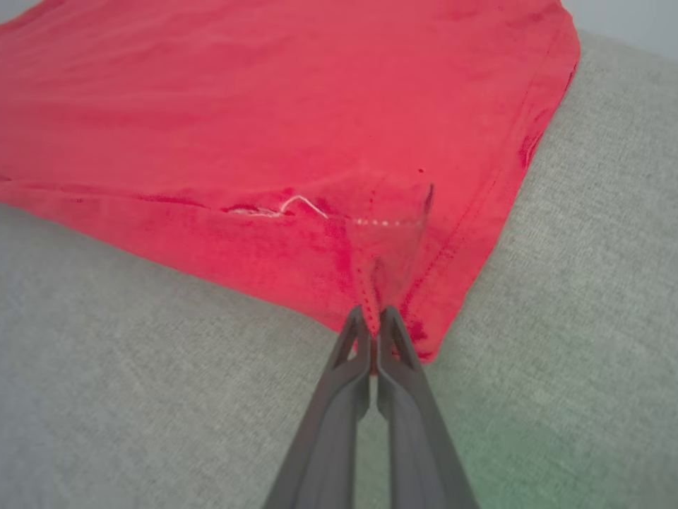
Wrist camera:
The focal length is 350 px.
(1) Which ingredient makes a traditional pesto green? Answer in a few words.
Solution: Fresh basil leaves
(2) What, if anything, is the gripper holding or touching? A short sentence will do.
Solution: It is pinching a corner of the red fabric.
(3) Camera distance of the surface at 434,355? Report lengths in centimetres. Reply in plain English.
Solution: Approximately 12.4 cm.
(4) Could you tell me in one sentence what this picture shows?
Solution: A gripper with two dark grey fingers is at the corner of a red piece of fabric with stitched edges, which lies on a light grey surface.
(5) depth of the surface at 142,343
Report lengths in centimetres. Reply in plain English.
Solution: I'd say 14.9 cm.
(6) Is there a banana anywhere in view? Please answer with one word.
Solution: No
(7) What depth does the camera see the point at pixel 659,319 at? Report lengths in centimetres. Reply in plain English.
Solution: 11.7 cm from the camera.
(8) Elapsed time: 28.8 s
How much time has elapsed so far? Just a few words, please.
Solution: 28.8 seconds
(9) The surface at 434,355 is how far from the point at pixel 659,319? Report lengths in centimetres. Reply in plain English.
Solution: About 8.7 cm.
